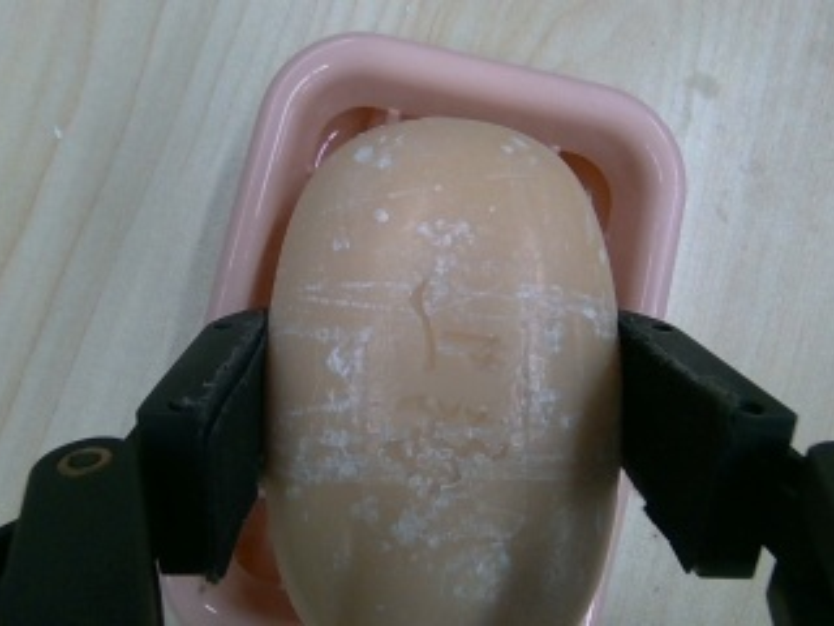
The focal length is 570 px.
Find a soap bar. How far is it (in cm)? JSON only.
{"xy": [441, 470], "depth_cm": 7.2}
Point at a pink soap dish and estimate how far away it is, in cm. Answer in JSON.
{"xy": [363, 82], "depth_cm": 11.4}
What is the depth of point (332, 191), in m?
0.085
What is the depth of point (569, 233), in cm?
8.2
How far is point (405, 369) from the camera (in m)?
0.075
